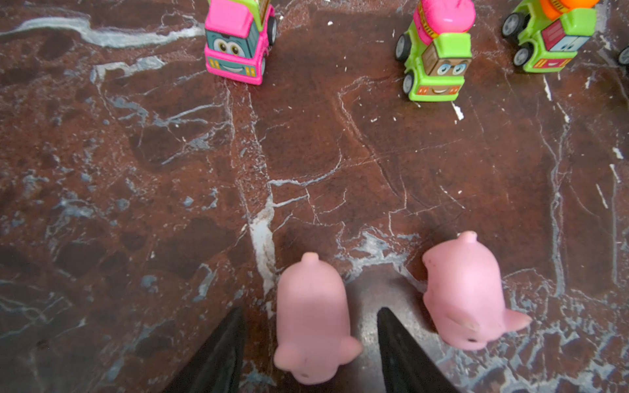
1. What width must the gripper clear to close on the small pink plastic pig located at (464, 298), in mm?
34 mm or so.
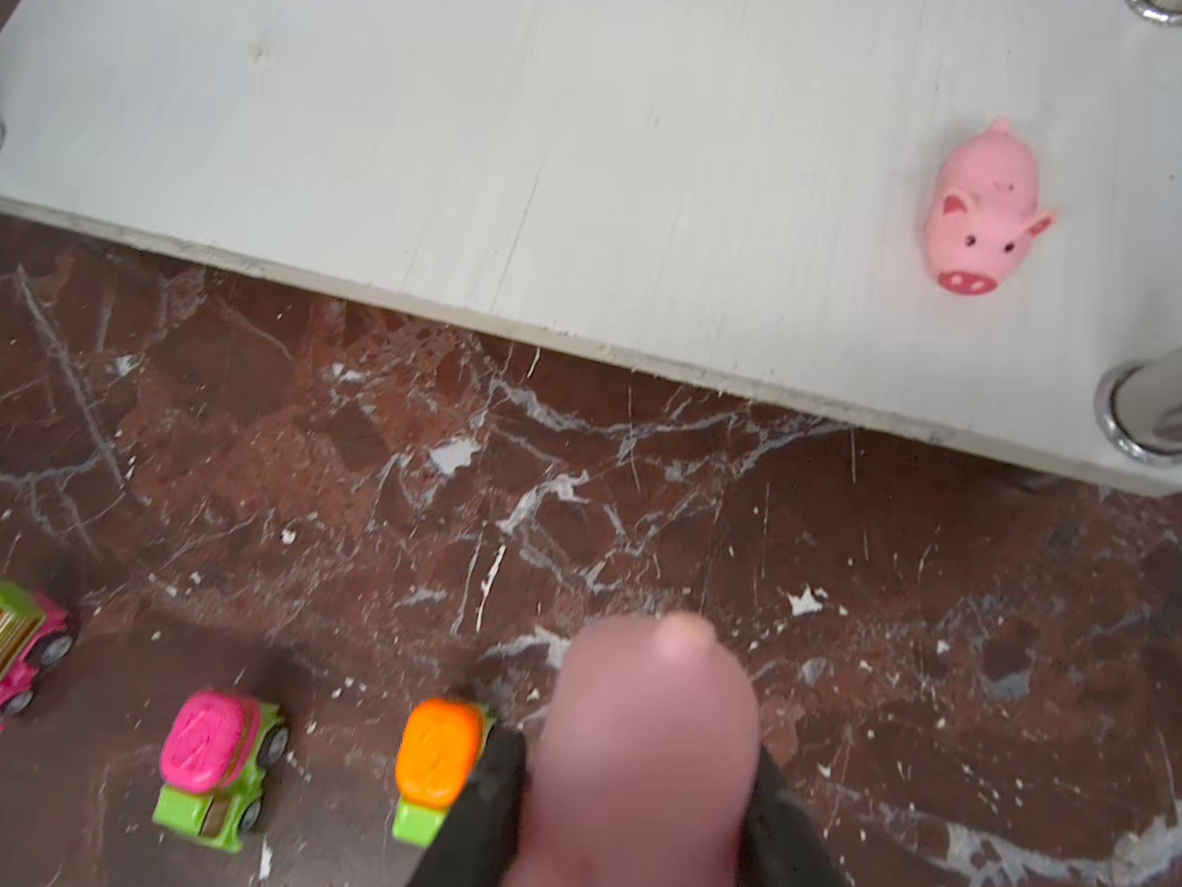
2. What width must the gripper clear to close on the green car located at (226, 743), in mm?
37 mm or so.
